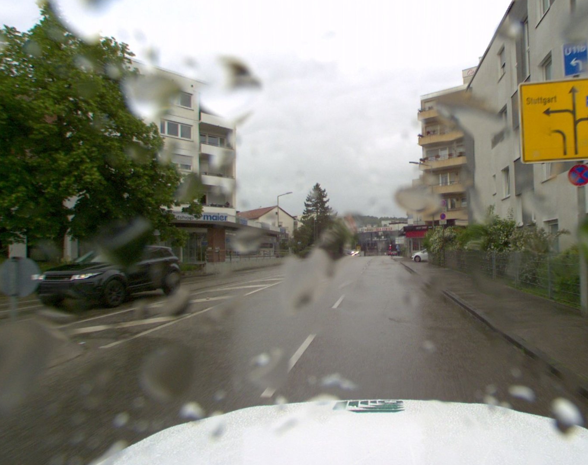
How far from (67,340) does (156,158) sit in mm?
17290

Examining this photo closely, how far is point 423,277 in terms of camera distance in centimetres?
1846

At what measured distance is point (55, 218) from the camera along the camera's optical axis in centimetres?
2151

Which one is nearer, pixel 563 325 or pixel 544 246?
pixel 563 325

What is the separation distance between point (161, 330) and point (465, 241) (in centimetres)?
1602

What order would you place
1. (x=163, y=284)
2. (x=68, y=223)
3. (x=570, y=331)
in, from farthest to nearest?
(x=68, y=223) > (x=163, y=284) > (x=570, y=331)

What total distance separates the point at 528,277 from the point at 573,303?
13.6 feet

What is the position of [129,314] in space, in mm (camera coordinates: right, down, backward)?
(-3620, 1849, -10267)

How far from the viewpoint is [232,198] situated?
41648 millimetres

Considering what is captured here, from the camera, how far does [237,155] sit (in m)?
42.1

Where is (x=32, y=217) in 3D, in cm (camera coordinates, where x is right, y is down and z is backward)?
(-1096, -63, -2023)

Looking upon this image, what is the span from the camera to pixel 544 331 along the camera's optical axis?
6.32m

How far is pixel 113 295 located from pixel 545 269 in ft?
36.2

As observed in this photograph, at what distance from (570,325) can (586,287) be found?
143cm

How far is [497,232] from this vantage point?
1526 cm

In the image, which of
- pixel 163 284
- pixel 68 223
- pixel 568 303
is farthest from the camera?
pixel 68 223

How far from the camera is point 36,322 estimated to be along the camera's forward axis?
9.48 meters

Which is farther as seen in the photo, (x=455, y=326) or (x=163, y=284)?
(x=163, y=284)

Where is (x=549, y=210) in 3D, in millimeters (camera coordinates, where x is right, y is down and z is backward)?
(9070, -788, -13615)

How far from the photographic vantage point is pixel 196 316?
31.1ft

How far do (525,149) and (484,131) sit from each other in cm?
81

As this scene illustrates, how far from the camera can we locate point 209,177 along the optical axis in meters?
39.5

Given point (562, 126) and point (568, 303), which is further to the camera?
point (568, 303)
